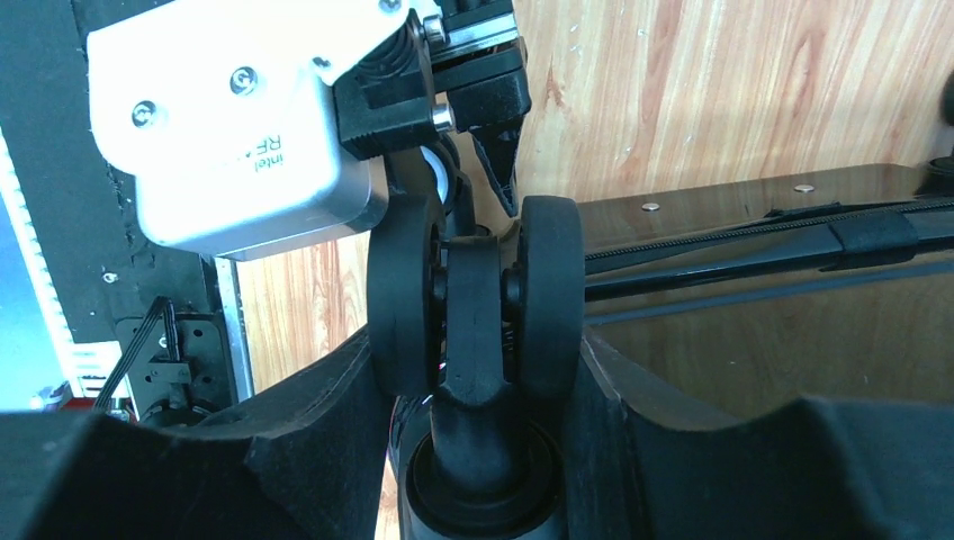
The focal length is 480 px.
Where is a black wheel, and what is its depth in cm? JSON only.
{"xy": [551, 227], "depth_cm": 11.7}
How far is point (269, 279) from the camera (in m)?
0.33
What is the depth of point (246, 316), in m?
0.34
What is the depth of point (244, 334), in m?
0.35
